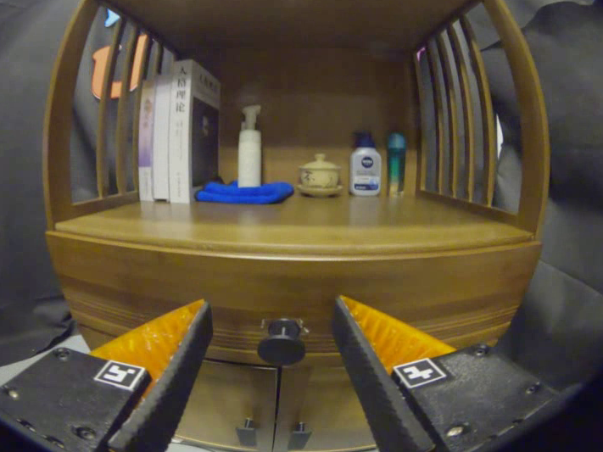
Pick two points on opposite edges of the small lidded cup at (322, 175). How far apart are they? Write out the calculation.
True span ≈ 7.6 cm
Opposite edges: (298, 175), (340, 175)
Apparent span = 340 - 298 = 42 px
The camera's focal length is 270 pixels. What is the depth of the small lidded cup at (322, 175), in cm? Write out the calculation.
Distance from the camera = focal length · true span / apparent span = 270 · 7.6 / 42 = 48.9 cm
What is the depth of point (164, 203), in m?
0.42
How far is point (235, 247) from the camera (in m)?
0.23
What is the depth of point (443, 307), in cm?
20.5
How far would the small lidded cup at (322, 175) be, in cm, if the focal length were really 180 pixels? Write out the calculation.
Distance from the camera = focal length · true span / apparent span = 180 · 7.6 / 42 = 32.6 cm
